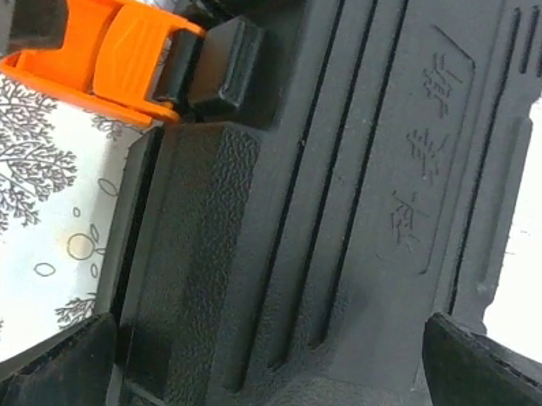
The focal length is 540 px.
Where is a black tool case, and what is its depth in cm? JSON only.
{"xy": [327, 200], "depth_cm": 14.7}
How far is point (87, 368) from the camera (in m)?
0.127
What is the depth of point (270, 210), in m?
0.137
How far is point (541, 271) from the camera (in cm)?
35.8
